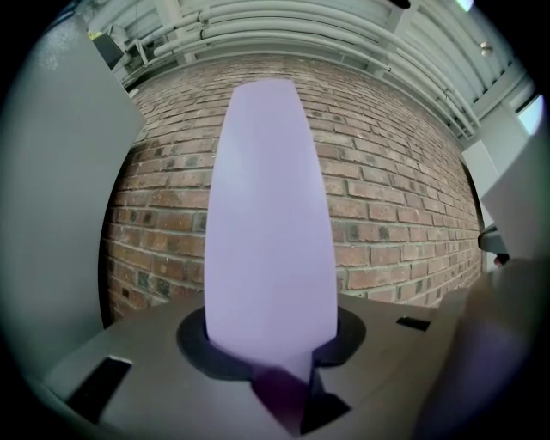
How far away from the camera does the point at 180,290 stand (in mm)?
245

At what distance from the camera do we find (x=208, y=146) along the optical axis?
334mm

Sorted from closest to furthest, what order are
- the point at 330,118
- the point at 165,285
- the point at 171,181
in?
1. the point at 165,285
2. the point at 171,181
3. the point at 330,118

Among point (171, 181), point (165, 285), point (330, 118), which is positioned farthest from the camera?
point (330, 118)

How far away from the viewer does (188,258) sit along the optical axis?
0.264 meters

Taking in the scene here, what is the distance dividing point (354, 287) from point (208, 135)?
593 millimetres

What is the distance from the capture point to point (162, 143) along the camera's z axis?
0.342 metres

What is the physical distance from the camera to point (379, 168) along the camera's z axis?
337 mm

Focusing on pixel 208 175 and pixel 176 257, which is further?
pixel 208 175

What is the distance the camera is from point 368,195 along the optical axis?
1.021 feet

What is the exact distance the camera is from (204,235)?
0.278 meters

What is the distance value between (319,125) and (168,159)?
0.506 metres

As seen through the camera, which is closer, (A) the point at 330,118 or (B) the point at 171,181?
(B) the point at 171,181

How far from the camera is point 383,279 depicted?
26.2cm

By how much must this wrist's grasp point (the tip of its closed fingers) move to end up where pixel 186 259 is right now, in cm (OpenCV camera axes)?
(-21.4, 3.9, 15.4)

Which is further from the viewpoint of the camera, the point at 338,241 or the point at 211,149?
the point at 211,149

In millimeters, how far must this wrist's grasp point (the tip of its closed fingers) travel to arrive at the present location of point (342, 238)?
232

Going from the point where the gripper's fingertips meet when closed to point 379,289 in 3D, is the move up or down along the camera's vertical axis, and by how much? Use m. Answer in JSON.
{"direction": "down", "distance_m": 0.127}

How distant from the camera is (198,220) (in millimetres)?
285

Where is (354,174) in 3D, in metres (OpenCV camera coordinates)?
(0.230, -0.131, 0.324)

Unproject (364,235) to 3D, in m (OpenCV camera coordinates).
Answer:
(0.229, 0.039, 0.287)

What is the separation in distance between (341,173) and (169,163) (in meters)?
0.512

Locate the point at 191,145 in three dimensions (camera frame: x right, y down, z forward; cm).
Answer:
(-26.0, -23.4, 33.5)

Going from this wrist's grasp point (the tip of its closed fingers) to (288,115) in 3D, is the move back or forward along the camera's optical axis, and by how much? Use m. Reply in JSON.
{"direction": "back", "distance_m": 0.030}

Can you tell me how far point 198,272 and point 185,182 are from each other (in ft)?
0.781

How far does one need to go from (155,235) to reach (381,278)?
0.603 meters

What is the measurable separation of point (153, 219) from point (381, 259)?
62.0cm
